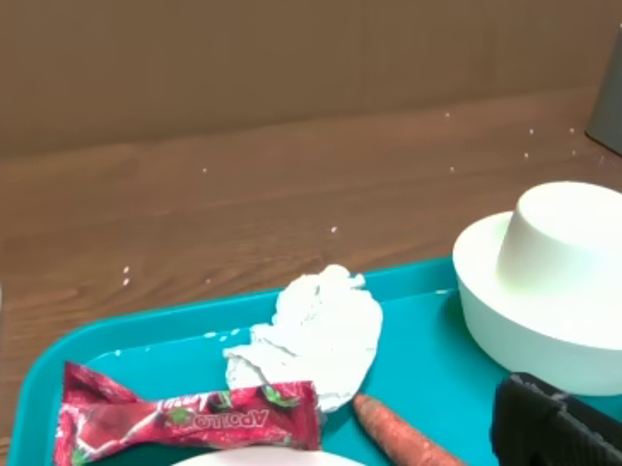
To blur out the white bowl at (588, 301) for privacy, which half of the image should I blur, left or right?
right
Measuring the tissue's sideways offset from the gripper along the camera's left-to-right axis, is it negative or positive?
positive
